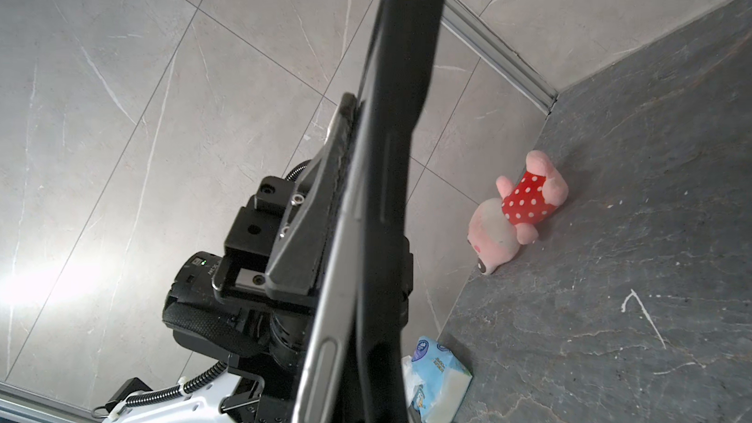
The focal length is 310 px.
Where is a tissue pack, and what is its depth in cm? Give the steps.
Pixel: (436, 385)
Opposite edges: (415, 409), (451, 352)
Span in the image = sqrt((451 - 415)^2 + (409 - 352)^2) = 67 px
Actual span ≈ 10.5 cm
Distance from the camera = focal length * actual span / span in the image = 310 * 10.5 / 67 = 48.6 cm
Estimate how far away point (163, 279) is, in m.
0.589
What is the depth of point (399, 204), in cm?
6.1
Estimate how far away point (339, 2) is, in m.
0.614
